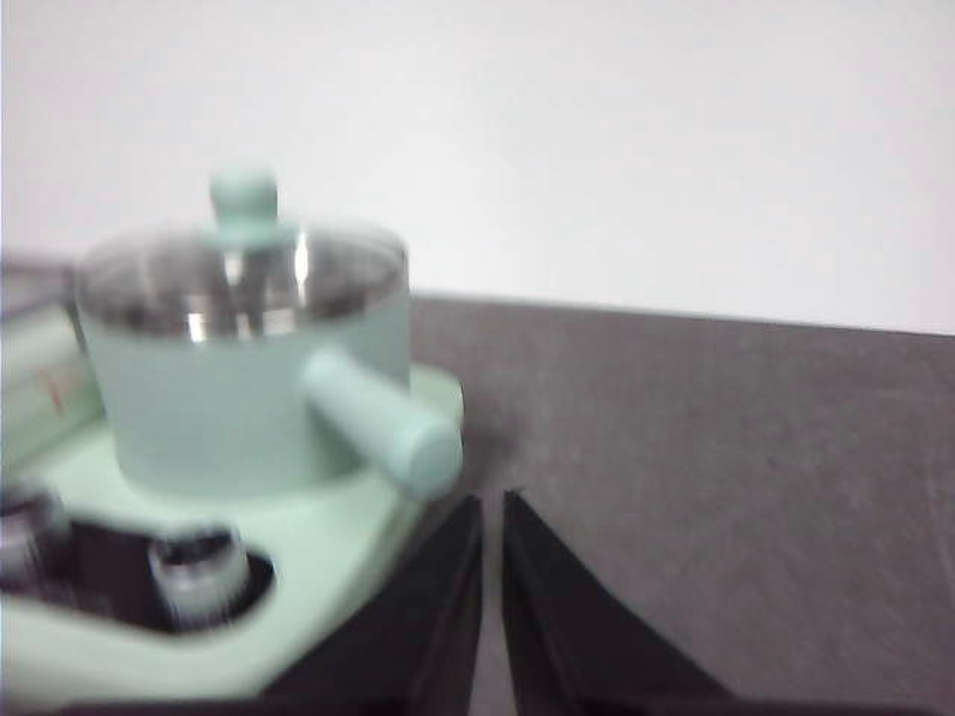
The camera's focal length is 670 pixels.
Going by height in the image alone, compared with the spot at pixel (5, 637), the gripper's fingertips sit higher.
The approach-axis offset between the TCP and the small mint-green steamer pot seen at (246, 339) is 161 mm.
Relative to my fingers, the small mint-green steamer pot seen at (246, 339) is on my left.
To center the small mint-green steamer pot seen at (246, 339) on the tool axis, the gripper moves 102 mm to the left and 23 mm down.
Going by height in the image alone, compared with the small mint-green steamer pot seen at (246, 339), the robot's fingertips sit lower.
